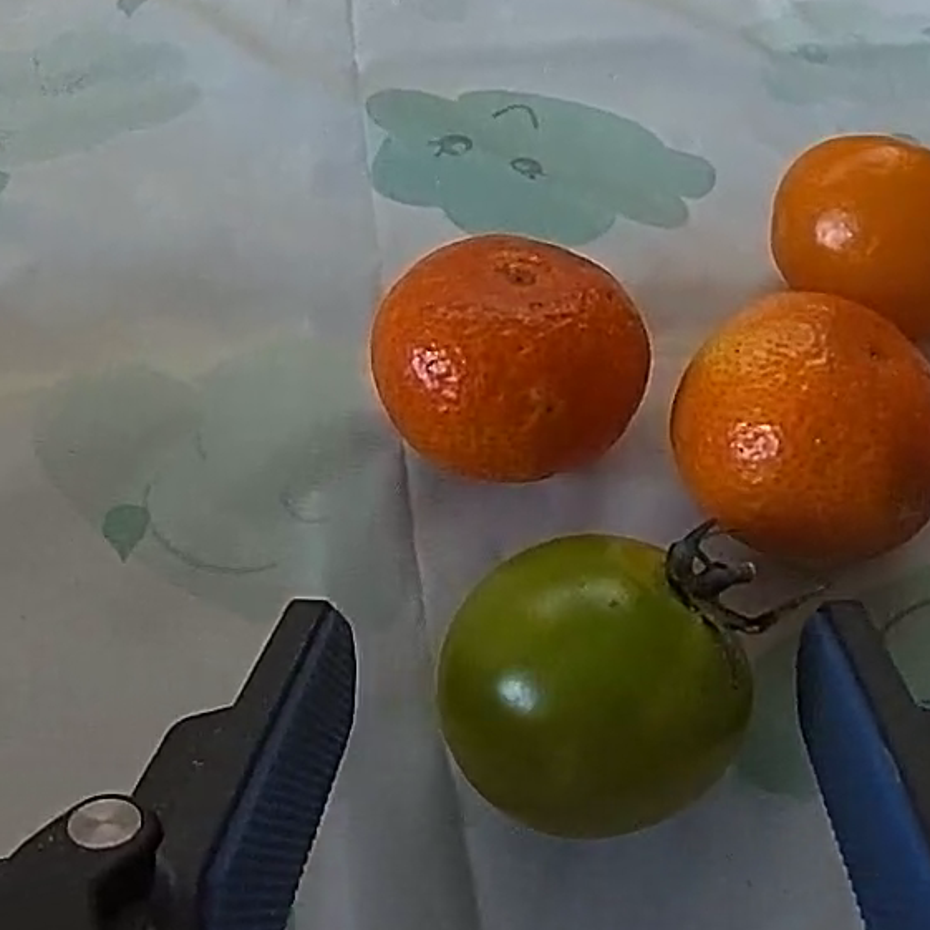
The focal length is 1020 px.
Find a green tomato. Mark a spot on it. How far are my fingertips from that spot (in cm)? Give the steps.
Where the fingertips would meet: at (579, 629), depth: about 13.1 cm
Green tomato: at (592, 685), depth: about 10.3 cm
Forward = object depth - fingertip depth = 10.3 - 13.1 = -2.8 cm
Right of the fingertips: about 0.1 cm
Down from the fingertips: about -0.1 cm
Total distance = sqrt(forward^2 + right^2 + down^2) = sqrt((-2.8)^2 + 0.1^2 + (-0.1)^2) = 2.8 cm
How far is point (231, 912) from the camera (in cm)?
7.1
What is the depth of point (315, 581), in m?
0.139
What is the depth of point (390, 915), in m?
0.113
